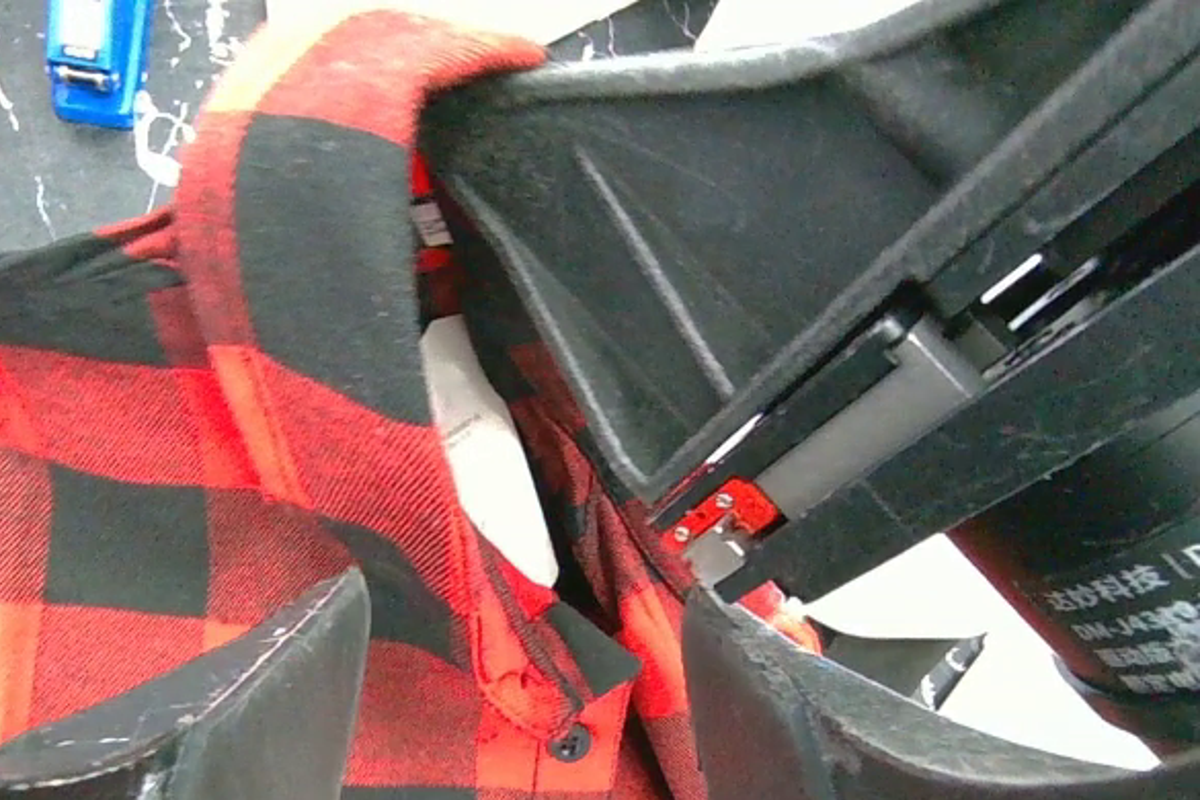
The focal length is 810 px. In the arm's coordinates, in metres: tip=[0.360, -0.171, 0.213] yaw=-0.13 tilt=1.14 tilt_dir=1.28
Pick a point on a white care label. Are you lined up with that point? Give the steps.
White care label: pixel (483, 442)
Spot straight below the gripper: (478, 614)
Gap right in the picture: about 0.005 m
Gap up in the picture: about 0.045 m
Picture right, in the arm's axes = (cos(yaw), sin(yaw)) = (cos(-0.13), sin(-0.13)) = (0.992, -0.130)
Picture up, in the arm's axes = (-sin(yaw), cos(yaw)) = (0.130, 0.992)
Move = gap right * picture right + gap up * picture up = 0.005 * (0.992, -0.130) + 0.045 * (0.130, 0.992) = (0.011, 0.044) m
Goal = tip + move = (0.360, -0.171) + (0.011, 0.044) = (0.371, -0.127) m
Length of the move = sqrt(0.011^2 + 0.044^2) = 0.045 m
Lined up (within 0.02 m)? 0.045 >= 0.02, so no
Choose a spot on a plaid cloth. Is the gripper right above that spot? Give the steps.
Plaid cloth: pixel (158, 419)
Spot straight below the gripper: (478, 614)
Gap right in the picture: about -0.070 m
Gap up in the picture: about 0.040 m
Picture right, in the arm's axes = (cos(yaw), sin(yaw)) = (cos(-0.13), sin(-0.13)) = (0.992, -0.130)
Picture up, in the arm's axes = (-sin(yaw), cos(yaw)) = (0.130, 0.992)
Move = gap right * picture right + gap up * picture up = -0.070 * (0.992, -0.130) + 0.040 * (0.130, 0.992) = (-0.064, 0.049) m
Goal = tip + move = (0.360, -0.171) + (-0.064, 0.049) = (0.296, -0.122) m
Length of the move = sqrt((-0.064)^2 + 0.049^2) = 0.081 m
Lined up (within 0.02 m)? 0.081 >= 0.02, so no
